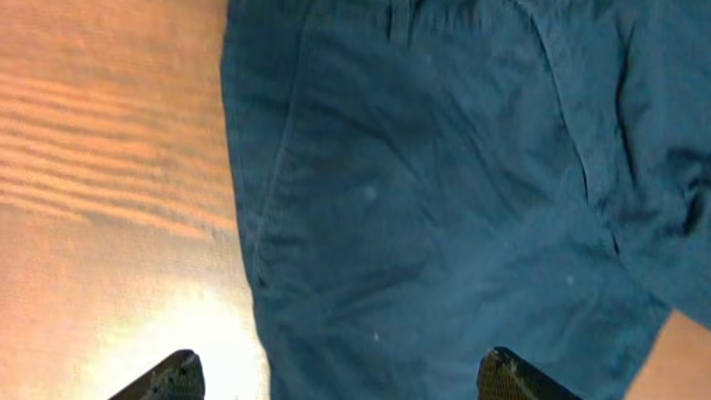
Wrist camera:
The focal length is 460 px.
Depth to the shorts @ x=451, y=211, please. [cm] 32 centimetres
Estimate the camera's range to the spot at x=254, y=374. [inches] 12 inches
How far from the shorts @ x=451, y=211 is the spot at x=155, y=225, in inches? 8 inches
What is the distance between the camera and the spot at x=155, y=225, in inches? 11 inches
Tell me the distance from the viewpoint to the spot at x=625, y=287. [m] 0.35 metres
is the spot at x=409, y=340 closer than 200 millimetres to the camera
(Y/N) N
